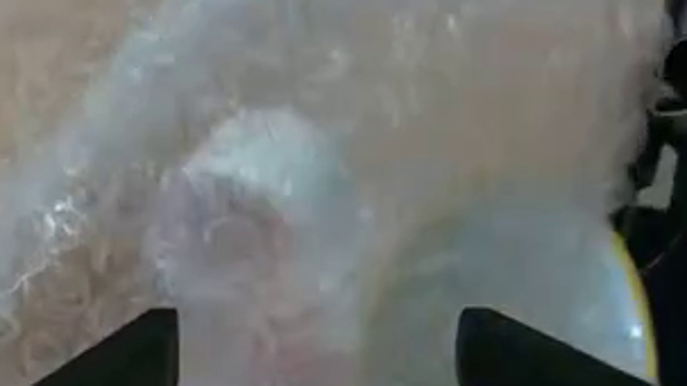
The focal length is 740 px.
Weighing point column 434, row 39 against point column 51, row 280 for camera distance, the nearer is point column 51, row 280.
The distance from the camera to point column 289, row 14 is 25.8 cm.
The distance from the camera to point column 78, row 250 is 20.3 cm.
